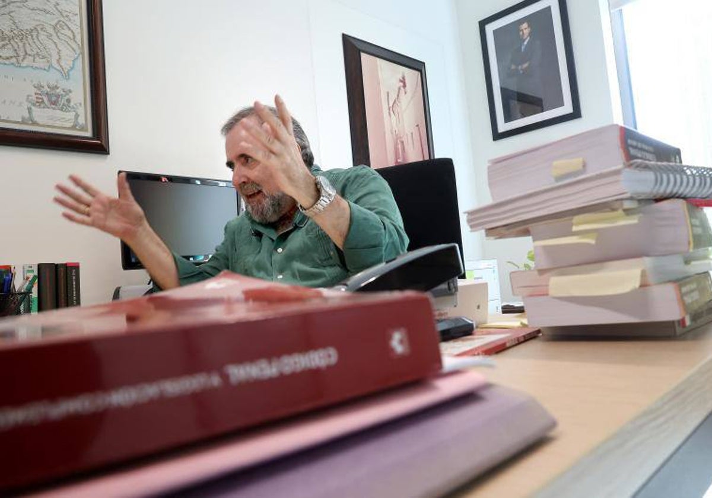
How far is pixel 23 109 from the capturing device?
1.48 meters

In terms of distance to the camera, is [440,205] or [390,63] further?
[390,63]

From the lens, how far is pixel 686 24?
2.73 meters

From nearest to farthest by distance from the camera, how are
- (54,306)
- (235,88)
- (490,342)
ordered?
(490,342)
(54,306)
(235,88)

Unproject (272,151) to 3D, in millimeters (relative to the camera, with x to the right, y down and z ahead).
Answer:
(-137, -160, 815)

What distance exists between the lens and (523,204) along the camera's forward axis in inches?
22.5

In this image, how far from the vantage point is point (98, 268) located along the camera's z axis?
158 centimetres

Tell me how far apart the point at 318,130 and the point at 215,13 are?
0.66 metres

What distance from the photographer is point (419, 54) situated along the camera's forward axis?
123 inches

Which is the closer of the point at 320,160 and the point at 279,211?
the point at 279,211

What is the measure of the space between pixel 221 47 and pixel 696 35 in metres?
2.51

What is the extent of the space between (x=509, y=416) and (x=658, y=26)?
11.2ft

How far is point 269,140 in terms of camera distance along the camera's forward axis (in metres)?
0.81

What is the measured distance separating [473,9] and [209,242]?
2.76 metres

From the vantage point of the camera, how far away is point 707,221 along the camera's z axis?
24.5 inches

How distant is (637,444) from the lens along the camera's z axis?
11.1 inches

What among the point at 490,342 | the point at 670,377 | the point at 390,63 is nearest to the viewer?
the point at 670,377

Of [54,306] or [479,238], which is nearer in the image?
[54,306]

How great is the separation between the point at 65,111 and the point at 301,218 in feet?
3.08

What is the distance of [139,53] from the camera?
5.80 ft

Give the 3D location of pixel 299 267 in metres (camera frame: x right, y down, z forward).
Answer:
(-0.13, 0.04, 1.15)

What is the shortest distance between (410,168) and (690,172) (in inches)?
39.7

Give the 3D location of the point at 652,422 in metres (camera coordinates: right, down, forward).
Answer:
(0.18, 0.10, 0.30)
